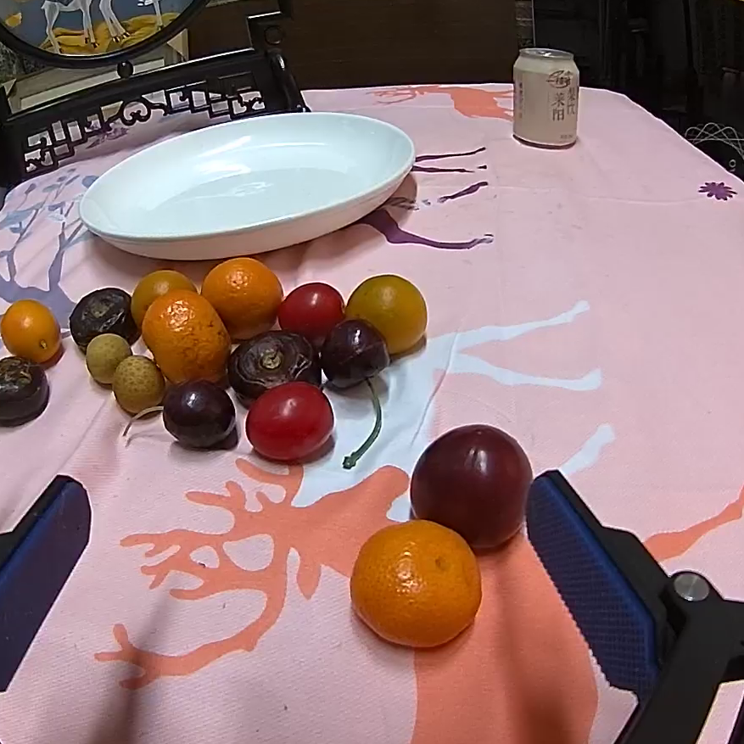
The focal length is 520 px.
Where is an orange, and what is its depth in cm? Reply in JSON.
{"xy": [414, 577], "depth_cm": 12.7}
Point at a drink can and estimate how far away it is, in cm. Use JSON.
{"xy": [546, 75], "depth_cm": 39.7}
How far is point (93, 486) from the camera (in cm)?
19.7
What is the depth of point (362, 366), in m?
0.209
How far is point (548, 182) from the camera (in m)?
0.368
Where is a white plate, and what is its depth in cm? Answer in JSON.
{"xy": [264, 182], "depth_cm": 41.9}
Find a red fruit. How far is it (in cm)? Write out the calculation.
Pixel: (292, 416)
Endpoints: (248, 437), (332, 409)
Apparent size = √((332 − 248)² + (437 − 409)²) = 89 px
Actual size ≈ 3.3 cm
Depth = focal length × actual size ÷ apparent size = 520 × 3.3 ÷ 89 = 19.3 cm
